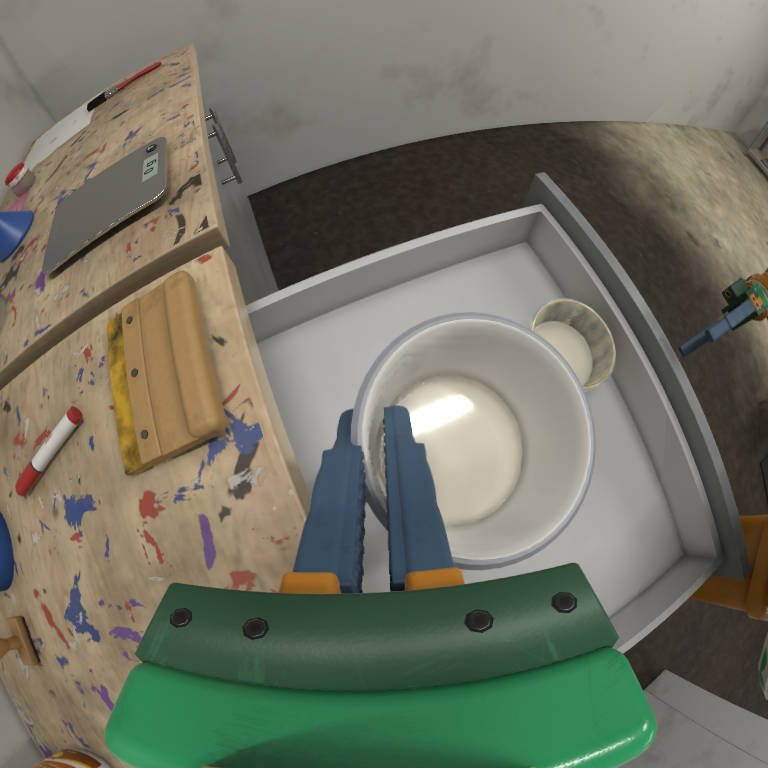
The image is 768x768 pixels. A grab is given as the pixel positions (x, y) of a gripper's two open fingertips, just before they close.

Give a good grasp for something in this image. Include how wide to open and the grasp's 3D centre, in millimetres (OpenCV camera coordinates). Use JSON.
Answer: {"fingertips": [[41, 434], [56, 481]], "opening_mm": 60, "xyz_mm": [-349, 76, 254]}

